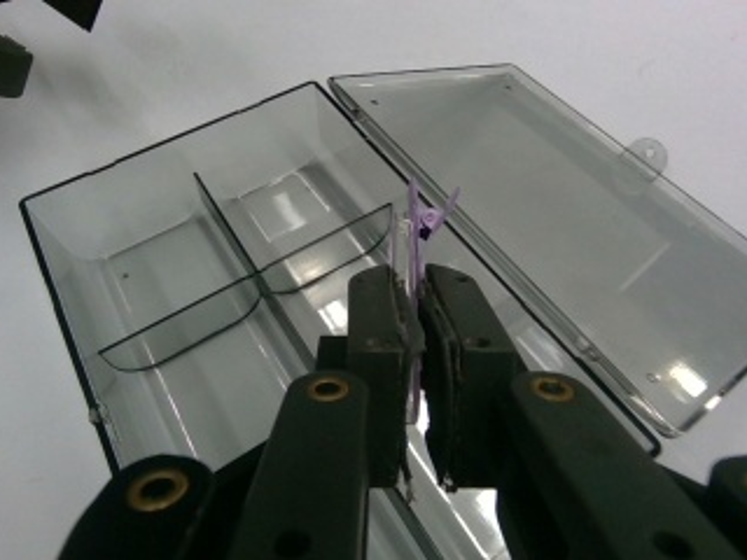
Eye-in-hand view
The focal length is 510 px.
1. Tell me how long the lid located at 666,302 is, end to end.
208 mm.
